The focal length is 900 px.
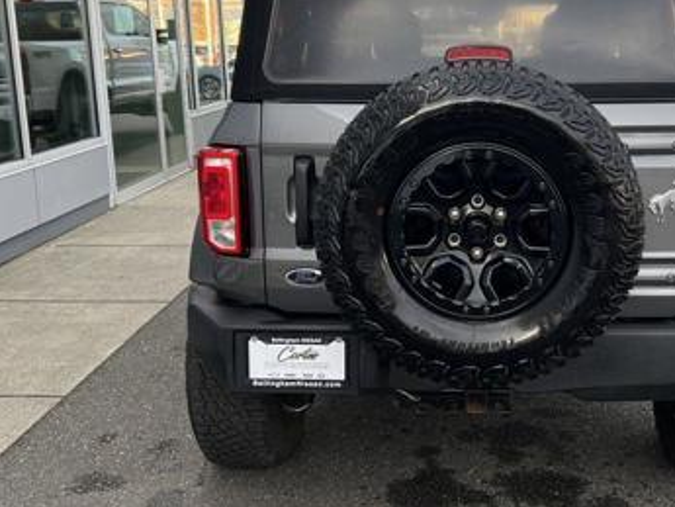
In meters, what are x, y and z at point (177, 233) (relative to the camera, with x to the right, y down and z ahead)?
(-1.34, -0.17, 7.80)

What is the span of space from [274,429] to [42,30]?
5.76 meters

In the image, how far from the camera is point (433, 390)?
8.88 feet

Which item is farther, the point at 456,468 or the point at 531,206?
the point at 456,468

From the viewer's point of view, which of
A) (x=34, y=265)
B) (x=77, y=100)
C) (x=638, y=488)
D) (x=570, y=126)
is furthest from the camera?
(x=77, y=100)

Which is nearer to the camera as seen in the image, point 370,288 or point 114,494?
point 370,288

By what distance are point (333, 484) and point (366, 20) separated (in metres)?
1.71

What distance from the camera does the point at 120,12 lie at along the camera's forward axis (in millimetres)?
9646

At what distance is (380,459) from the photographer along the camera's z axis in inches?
142

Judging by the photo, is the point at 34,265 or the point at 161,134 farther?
the point at 161,134

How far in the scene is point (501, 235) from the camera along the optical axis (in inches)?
97.0

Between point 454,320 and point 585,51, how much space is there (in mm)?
965

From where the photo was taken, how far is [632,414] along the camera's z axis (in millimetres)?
3894

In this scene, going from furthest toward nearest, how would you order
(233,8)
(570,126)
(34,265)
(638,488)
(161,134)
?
(233,8) → (161,134) → (34,265) → (638,488) → (570,126)

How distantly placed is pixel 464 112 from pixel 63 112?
22.3 ft

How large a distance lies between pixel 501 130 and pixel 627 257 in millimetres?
484

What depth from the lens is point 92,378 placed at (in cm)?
462

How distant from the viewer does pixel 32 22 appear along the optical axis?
7815 mm

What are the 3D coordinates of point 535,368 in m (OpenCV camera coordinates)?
(0.55, 0.32, 2.46)

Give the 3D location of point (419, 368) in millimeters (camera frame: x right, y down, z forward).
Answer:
(231, 321, 2512)

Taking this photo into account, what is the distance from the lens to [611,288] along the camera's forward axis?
7.83 ft

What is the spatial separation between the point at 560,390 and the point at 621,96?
0.91 meters

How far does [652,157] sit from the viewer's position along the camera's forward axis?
261 cm
